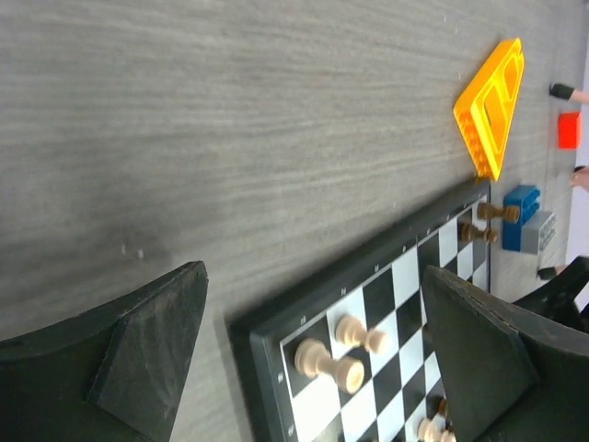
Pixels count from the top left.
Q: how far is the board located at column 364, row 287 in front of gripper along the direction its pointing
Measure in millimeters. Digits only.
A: 36
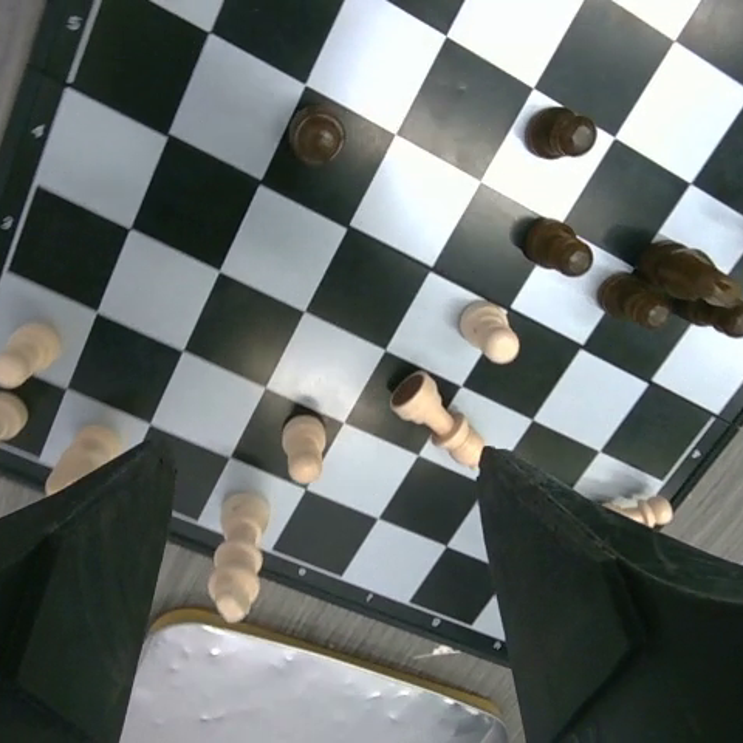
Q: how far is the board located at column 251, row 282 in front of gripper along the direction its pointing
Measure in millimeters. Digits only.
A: 87
